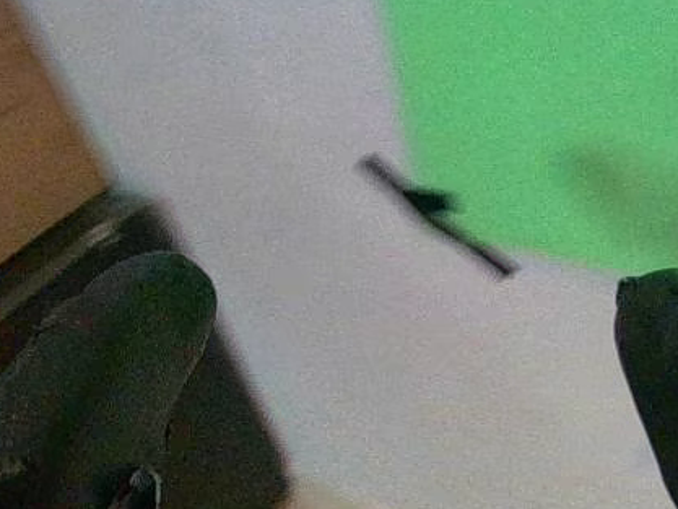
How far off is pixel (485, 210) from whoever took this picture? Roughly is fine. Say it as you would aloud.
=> four hundred twenty-three millimetres
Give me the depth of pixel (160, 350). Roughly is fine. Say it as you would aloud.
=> eighty-three millimetres
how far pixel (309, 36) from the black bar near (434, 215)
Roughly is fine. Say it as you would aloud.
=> one hundred forty-four millimetres
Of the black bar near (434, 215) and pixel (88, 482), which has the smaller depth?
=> pixel (88, 482)
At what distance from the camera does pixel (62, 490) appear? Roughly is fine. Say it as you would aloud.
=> sixty-two millimetres
